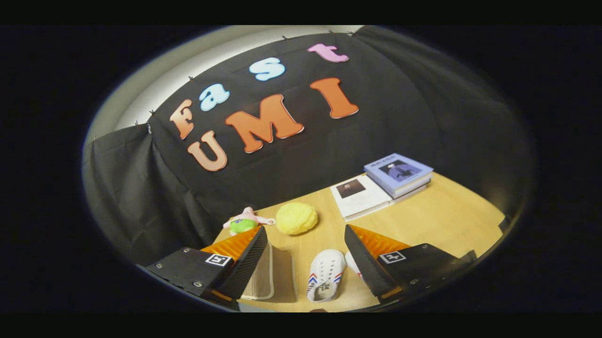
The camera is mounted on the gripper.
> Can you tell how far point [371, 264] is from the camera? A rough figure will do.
8 centimeters
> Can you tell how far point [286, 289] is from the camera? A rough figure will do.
27 centimeters
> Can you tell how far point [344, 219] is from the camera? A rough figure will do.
51 centimeters
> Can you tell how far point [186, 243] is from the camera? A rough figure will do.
76 centimeters
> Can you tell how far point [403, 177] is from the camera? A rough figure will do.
43 centimeters
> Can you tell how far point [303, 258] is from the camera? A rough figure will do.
40 centimeters
